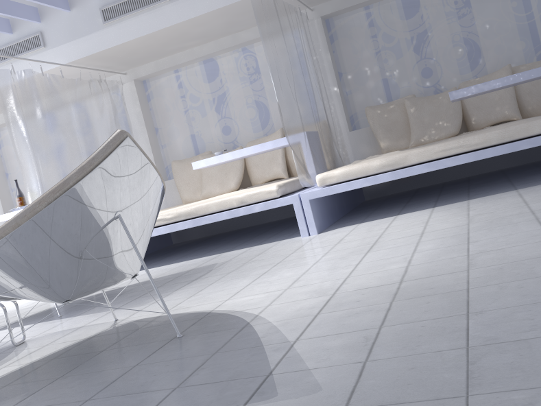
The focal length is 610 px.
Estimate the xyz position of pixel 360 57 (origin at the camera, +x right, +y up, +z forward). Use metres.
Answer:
(0.91, 1.48, 6.13)

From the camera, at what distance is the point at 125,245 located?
7.57 ft

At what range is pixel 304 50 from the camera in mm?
5340

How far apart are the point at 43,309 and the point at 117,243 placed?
193 cm

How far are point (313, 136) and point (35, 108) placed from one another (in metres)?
2.39

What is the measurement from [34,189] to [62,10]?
71.8 inches

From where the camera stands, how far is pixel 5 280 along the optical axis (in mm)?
2079

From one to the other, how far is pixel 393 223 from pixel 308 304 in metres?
1.75

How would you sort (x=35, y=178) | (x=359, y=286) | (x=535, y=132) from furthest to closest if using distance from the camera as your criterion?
(x=35, y=178) → (x=535, y=132) → (x=359, y=286)

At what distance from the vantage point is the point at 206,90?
6.69 m

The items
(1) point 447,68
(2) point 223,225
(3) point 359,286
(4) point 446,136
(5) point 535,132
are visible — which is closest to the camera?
(3) point 359,286

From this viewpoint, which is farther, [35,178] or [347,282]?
[35,178]

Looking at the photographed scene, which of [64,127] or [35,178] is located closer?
[35,178]

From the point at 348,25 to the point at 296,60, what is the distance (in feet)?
4.99

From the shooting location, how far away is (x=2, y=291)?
2.15 meters

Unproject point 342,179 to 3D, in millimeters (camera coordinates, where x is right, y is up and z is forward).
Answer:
(485, 160, 4089)

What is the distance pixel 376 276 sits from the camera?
7.61 ft

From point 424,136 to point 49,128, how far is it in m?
3.36

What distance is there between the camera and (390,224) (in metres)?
3.72

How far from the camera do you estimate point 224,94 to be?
6634mm

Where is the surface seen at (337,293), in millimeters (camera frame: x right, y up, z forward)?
(242, -324, 2195)

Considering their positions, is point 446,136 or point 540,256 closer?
point 540,256

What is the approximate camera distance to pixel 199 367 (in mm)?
1701
